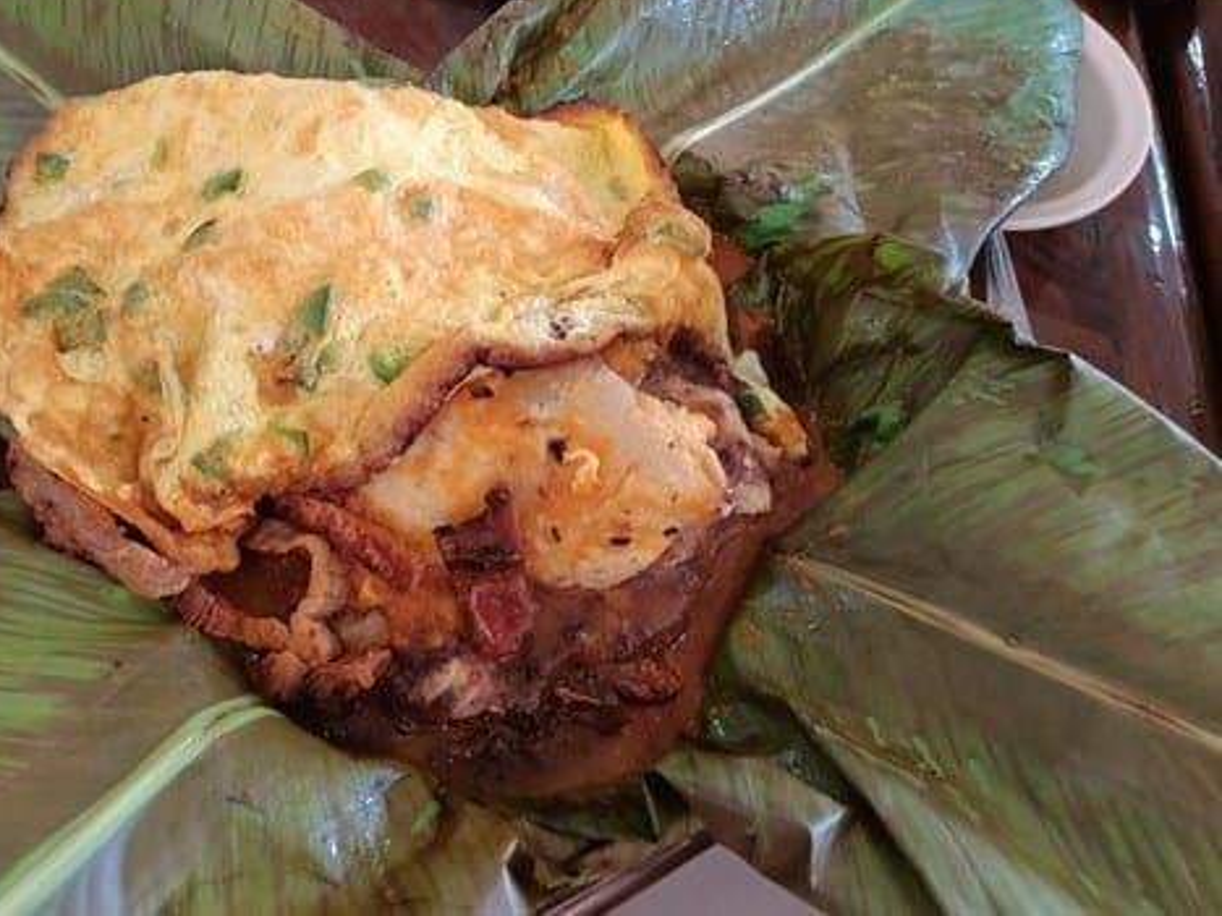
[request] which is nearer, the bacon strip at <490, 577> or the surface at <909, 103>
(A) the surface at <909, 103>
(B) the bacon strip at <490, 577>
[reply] B
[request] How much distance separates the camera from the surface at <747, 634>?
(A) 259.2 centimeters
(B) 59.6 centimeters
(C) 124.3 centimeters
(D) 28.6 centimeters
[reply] B
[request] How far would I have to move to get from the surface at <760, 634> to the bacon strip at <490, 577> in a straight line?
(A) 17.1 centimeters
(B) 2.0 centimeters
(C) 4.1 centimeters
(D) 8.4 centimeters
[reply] D
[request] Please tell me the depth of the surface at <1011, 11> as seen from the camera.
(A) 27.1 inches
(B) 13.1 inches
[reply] A
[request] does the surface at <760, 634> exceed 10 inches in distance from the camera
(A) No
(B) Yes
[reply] B
